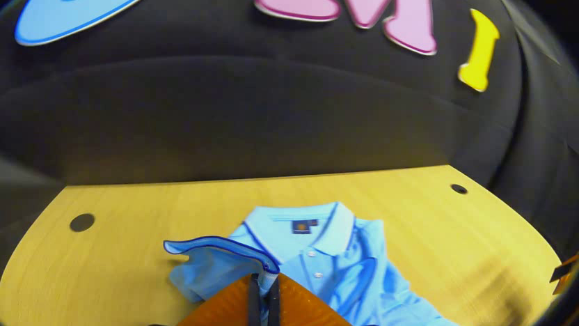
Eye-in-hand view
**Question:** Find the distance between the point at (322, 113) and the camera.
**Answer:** approx. 35.6 cm

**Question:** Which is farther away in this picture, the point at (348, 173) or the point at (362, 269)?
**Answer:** the point at (348, 173)

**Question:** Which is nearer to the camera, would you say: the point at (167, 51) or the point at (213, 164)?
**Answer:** the point at (167, 51)

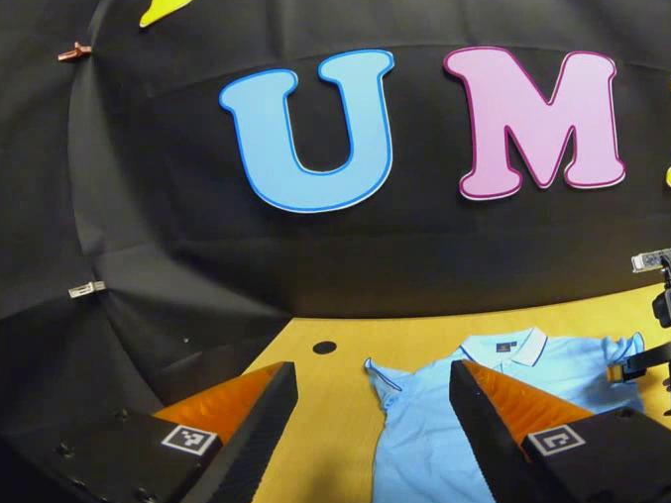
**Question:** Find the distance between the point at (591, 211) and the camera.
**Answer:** approx. 46.0 cm

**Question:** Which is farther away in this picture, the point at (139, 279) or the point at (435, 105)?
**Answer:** the point at (139, 279)

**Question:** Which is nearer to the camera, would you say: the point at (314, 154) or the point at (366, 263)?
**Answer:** the point at (314, 154)

